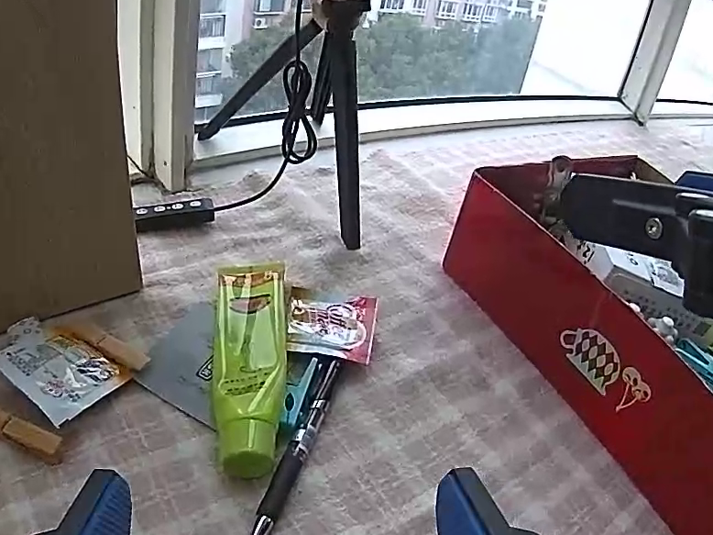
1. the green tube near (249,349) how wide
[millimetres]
40 mm.
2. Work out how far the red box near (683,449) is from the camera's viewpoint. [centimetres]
25.5 cm.
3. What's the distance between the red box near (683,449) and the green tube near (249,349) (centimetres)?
25.9 cm.
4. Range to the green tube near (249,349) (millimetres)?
317 mm.
